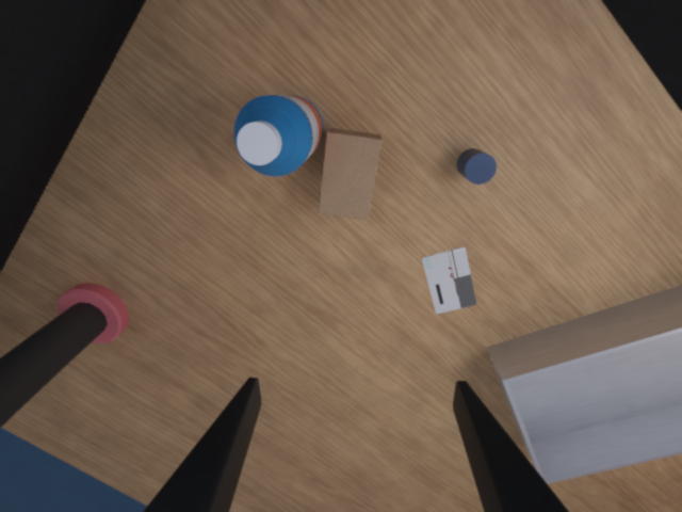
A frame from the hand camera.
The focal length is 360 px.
Say the depth of the cylinder seen at x=476, y=165. (in centimetres) Don't use digits.
Thirty-seven centimetres
Tell me how far into the scene the bottle seen at x=280, y=133 sits, measured from the camera. (in centimetres) Don't use digits.
Twenty-seven centimetres
Compute the depth of point x=283, y=122 in camera coordinates. (in centimetres) Don't use digits.
Twenty-eight centimetres
distance camera the box seen at x=348, y=173
(in centimetres) Don't use digits.
Thirty-six centimetres
What depth would a depth sensor at the camera report for the bin seen at x=598, y=392? (in centimetres) Don't use digits.
Fifty-one centimetres
From where this photo was taken, how far away is the card seen at x=450, y=281? (in centimetres) Don't use digits.
Forty-six centimetres
